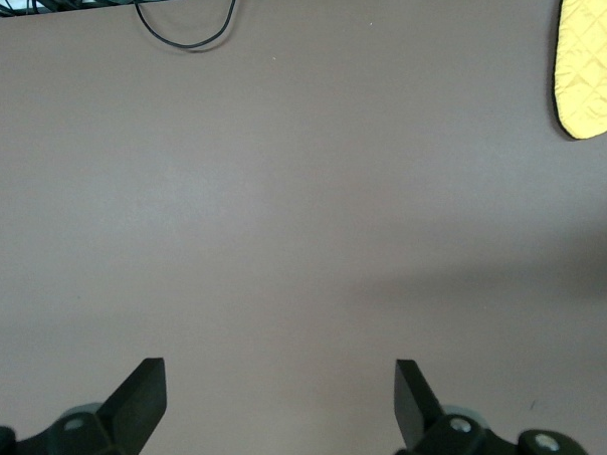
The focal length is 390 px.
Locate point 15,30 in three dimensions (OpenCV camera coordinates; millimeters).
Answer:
(-445, -304, 606)

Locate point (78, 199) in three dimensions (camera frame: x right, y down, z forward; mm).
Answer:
(-357, -44, 616)

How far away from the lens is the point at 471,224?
0.603 m

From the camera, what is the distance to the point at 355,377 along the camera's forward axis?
0.619 metres

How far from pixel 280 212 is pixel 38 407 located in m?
0.516

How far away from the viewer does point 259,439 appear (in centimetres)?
62.7

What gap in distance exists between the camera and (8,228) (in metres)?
0.621

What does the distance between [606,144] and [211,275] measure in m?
0.643

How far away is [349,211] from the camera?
0.606m

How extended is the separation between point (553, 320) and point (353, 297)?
1.047ft

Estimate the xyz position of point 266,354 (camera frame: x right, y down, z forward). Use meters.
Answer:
(-0.059, 0.203, 0.620)

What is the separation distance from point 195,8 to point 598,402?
0.885 m

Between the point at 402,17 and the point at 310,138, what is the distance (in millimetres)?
228

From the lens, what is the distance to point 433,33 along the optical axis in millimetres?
591

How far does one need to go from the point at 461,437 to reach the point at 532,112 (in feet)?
2.053

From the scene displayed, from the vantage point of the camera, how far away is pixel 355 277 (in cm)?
61.1

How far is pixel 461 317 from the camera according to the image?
2.002ft

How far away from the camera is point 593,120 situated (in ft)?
1.883
